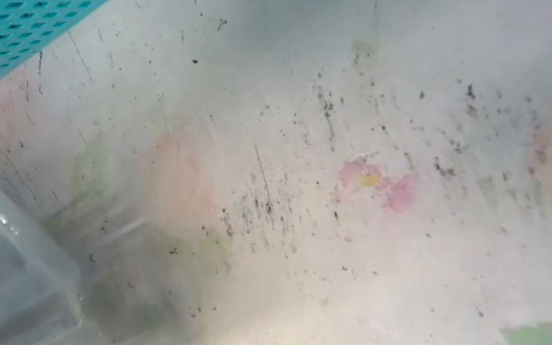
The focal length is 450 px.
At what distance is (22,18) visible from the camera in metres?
0.188

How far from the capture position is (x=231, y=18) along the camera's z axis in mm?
196

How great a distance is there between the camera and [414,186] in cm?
17.4

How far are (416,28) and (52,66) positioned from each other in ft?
0.660

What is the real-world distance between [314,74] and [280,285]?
0.084 m

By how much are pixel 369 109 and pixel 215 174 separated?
0.241 ft

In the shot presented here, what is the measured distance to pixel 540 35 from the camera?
0.155 m

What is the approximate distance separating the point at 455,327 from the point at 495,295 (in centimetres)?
1.7

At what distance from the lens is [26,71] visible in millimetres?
259

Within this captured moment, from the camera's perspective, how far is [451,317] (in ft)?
0.570

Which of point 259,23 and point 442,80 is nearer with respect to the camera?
point 442,80

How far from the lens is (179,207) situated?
21.8 centimetres

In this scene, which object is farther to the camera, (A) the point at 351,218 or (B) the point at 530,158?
(A) the point at 351,218

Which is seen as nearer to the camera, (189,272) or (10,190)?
(189,272)

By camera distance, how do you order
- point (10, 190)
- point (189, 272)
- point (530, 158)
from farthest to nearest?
point (10, 190) > point (189, 272) > point (530, 158)

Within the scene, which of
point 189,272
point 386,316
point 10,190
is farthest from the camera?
point 10,190

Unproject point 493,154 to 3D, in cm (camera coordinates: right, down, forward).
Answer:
(6.9, -0.6, 16.3)

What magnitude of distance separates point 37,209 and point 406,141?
221 millimetres

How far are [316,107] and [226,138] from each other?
1.71 inches

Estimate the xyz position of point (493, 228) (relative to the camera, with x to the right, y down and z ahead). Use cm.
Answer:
(6.9, 1.6, 16.6)

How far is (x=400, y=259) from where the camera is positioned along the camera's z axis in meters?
0.179

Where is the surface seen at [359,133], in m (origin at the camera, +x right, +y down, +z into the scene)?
(0.030, -0.014, 0.179)

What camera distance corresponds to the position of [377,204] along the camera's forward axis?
0.180 meters
